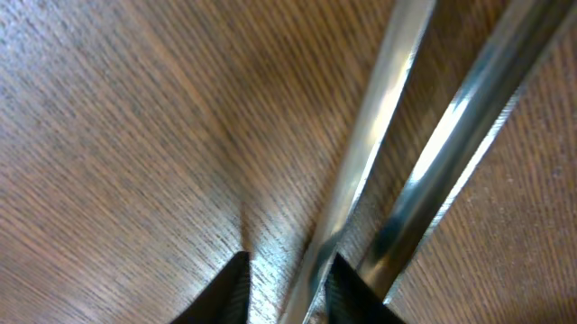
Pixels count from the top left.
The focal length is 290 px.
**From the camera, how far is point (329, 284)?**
~3.3in

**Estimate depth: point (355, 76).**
~3.0in

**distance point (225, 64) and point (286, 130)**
~0.9in

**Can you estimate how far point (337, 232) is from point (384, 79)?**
~1.9in

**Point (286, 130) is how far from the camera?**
~3.2in

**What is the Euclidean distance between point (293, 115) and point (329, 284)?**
~1.9in

